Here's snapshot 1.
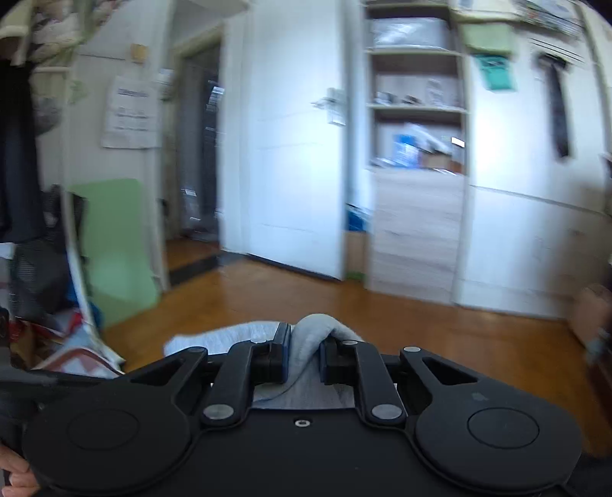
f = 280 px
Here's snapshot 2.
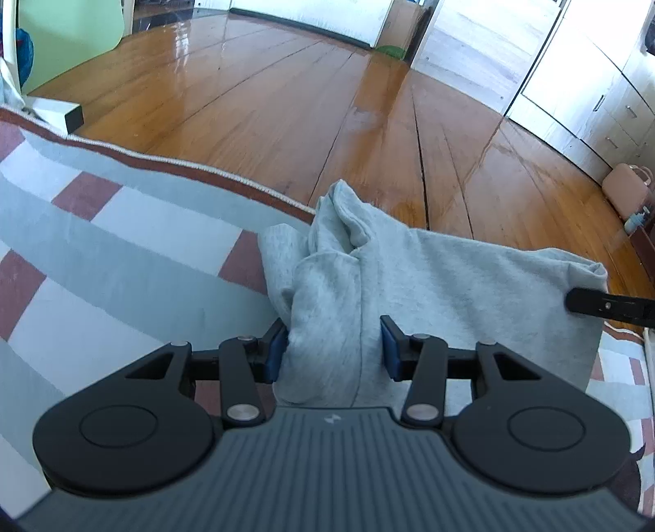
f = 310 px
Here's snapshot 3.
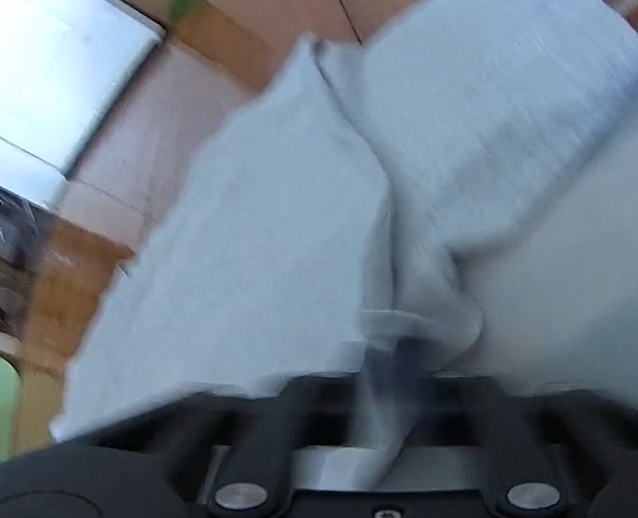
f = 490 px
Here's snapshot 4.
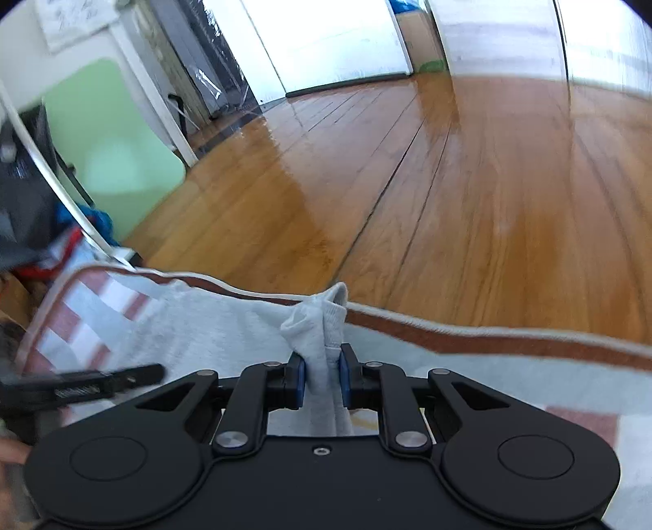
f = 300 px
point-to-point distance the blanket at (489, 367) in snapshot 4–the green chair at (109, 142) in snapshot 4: 1.030m
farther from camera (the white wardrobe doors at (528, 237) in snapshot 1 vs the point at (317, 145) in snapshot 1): the point at (317, 145) in snapshot 1
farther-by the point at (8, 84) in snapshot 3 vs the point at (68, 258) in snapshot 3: 0.337m
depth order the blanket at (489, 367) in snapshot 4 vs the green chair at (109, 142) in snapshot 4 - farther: the green chair
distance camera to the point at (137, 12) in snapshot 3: 1.146m
